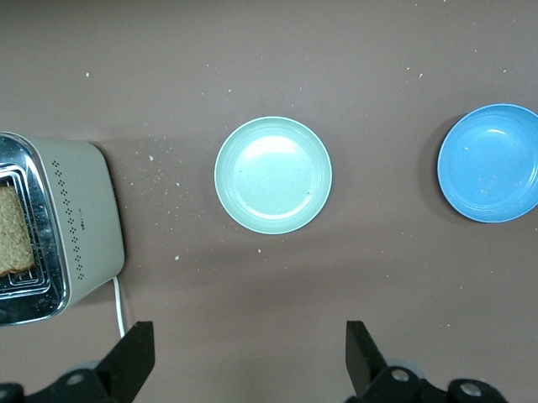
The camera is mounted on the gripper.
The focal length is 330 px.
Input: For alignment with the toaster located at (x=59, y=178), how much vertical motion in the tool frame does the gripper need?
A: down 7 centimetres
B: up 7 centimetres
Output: B
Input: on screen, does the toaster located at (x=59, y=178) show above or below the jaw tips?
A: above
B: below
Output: A
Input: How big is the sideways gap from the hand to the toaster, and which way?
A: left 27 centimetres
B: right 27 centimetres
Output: A
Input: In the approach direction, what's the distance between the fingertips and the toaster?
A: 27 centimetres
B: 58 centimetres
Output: A
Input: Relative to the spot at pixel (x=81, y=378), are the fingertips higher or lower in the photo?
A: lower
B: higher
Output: B
